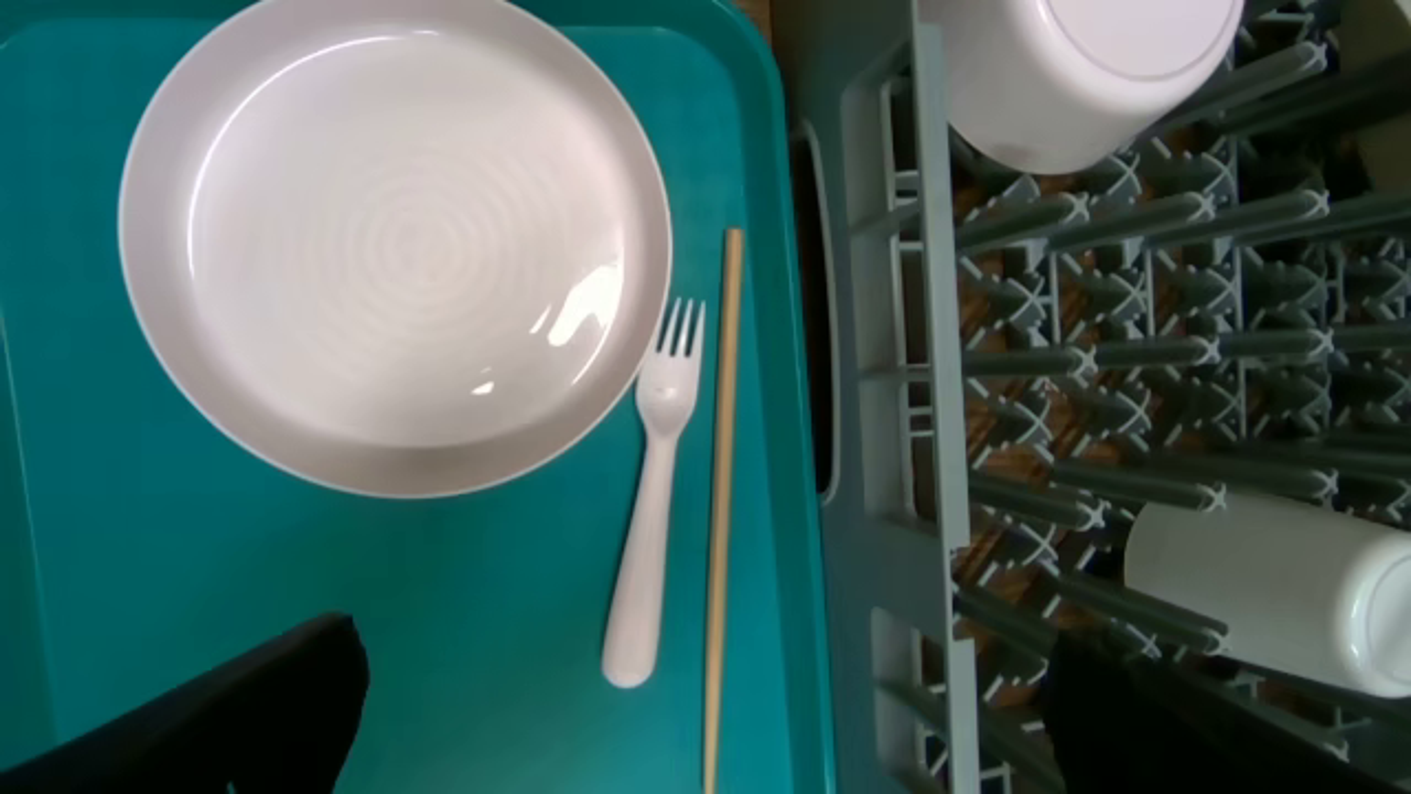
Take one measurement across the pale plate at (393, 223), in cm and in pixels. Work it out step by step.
Actual size ≈ 18.6 cm
Edges: (122, 248), (669, 248)
Size in the image = 669 − 122 = 547 px
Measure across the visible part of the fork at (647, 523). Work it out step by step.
Actual size ≈ 15.9 cm
Edges: (624, 687), (679, 301)
Size in the image = √((679 − 624)² + (687 − 301)²) = 390 px
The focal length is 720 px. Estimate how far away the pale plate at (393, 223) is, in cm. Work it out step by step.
Depth = focal length × actual size / size in the image = 720 × 18.6 / 547 = 24.5 cm
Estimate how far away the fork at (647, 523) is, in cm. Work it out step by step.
Depth = focal length × actual size / size in the image = 720 × 15.9 / 390 = 29.4 cm
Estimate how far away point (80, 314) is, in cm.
25.1
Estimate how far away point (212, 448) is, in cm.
26.1
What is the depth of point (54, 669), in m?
0.253
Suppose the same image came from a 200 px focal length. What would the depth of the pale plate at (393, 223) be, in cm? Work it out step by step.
Depth = focal length × actual size / size in the image = 200 × 18.6 / 547 = 6.8 cm
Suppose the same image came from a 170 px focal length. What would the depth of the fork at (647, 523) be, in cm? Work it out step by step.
Depth = focal length × actual size / size in the image = 170 × 15.9 / 390 = 6.9 cm
